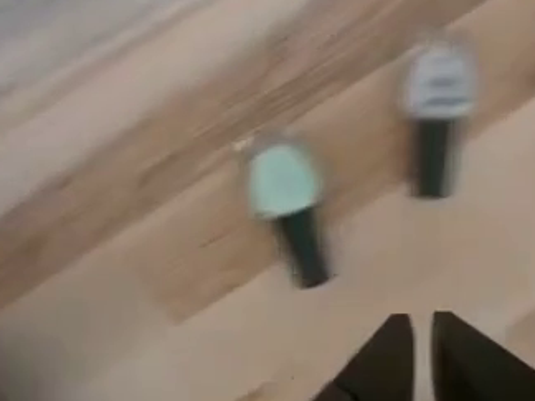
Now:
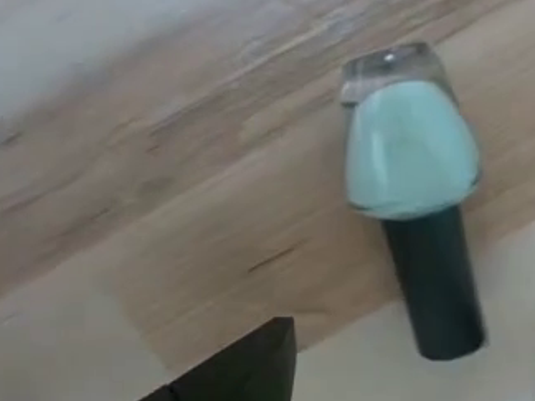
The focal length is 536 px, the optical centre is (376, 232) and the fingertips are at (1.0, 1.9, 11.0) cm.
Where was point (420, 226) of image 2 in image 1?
[292, 218]
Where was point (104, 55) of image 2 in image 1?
[111, 136]
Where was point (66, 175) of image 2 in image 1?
[95, 202]
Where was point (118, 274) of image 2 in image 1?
[126, 254]
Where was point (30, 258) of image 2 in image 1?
[77, 248]
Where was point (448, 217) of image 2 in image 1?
[304, 214]
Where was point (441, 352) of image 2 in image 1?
[310, 283]
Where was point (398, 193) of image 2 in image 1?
[276, 205]
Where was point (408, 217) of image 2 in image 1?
[282, 216]
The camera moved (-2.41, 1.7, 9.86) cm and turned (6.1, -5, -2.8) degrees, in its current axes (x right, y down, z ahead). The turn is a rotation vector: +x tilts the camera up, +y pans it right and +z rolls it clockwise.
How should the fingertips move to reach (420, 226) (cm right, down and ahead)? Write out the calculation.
Same point in image 1: (292, 218)
Lens distortion: small
Without the rotation = (292, 218) rotated by (-6.1, 5, 2.8) degrees = (339, 272)
Disparity in x = 339 - 420 = -81 px
Pixels from centre = 339 - 376 = -37 px
Depth = (focal length * move right - pixels from centre * move ahead) / disparity = (536 * (-2.41) - (-37) * 9.86) / (-81) = (-1291.76 - (-364.82)) / (-81) = -926.94 / (-81) = 11.4 cm
Right of the camera = (x - centre x) * depth / focal length = (420 - 376) * 11.4 / 536 = 0.9 cm
Down from the camera = (y - centre y) * depth / focal length = (226 - 232) * 11.4 / 536 = -0.1 cm
From the fingertips = (right, down, depth) - fingertips = (0.9, -0.1, 11.4) - (1.0, 1.9, 11.0) = (-0.1, -2.0, 0.4) cm
Between the fingers? maybe
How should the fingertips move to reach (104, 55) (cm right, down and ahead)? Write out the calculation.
Same point in image 1: (111, 136)
Lens distortion: small
Without the rotation = (111, 136) rotated by (-6.1, 5, 2.8) degrees = (173, 185)
Disparity in y = 185 - 55 = 130 px
Pixels from centre = 185 - 232 = -47 px
Depth = (focal length * move down - pixels from centre * move ahead) / disparity = (536 * 1.7 - (-47) * 9.86) / 130 = (911.2 - (-463.42)) / 130 = 1374.62 / 130 = 10.6 cm
Right of the camera = (x - centre x) * depth / focal length = (104 - 376) * 10.6 / 536 = -5.4 cm
Down from the camera = (y - centre y) * depth / focal length = (55 - 232) * 10.6 / 536 = -3.5 cm
From the fingertips = (right, down, depth) - fingertips = (-5.4, -3.5, 10.6) - (1.0, 1.9, 11.0) = (-6.4, -5.4, -0.4) cm
Between the fingers? no
